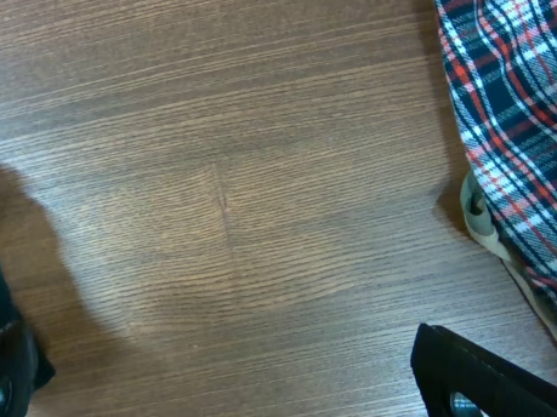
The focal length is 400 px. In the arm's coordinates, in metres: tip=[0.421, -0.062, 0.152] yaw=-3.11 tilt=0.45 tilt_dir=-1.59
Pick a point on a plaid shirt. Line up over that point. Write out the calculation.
Plaid shirt: at (532, 34)
Spot straight below the gripper: (228, 258)
Gap right in the image ≈ 0.189 m
Gap up in the image ≈ 0.142 m
Image right, in the arm's axes = (cos(yaw), sin(yaw)) = (cos(-3.11), sin(-3.11)) = (-1.000, -0.032)
Image up, in the arm's axes = (-sin(yaw), cos(yaw)) = (0.032, -1.000)
Move = gap right * image right + gap up * image up = 0.189 * (-1.000, -0.032) + 0.142 * (0.032, -1.000) = (-0.184, -0.148) m
New position = tip + move = (0.421, -0.062) + (-0.184, -0.148) = (0.237, -0.210) m
Distance to move = sqrt((-0.184)^2 + (-0.148)^2) = 0.236 m
Lined up to begin with (within 0.02 m)? 0.236 >= 0.02, so no
